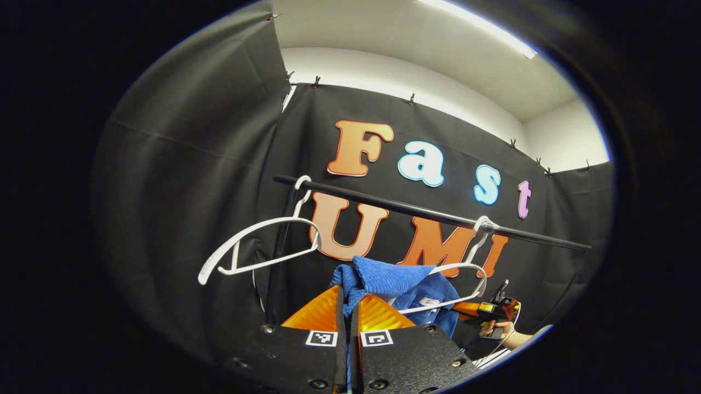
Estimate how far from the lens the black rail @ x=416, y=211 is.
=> approximately 10.1 inches
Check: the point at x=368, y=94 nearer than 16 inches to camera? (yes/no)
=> no
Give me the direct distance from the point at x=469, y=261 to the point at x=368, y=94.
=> approximately 37.7 inches
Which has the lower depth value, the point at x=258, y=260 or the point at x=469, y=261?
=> the point at x=469, y=261
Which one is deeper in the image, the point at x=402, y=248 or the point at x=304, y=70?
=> the point at x=304, y=70
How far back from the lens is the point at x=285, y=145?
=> approximately 31.2 inches
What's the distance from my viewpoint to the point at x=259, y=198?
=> approximately 30.7 inches
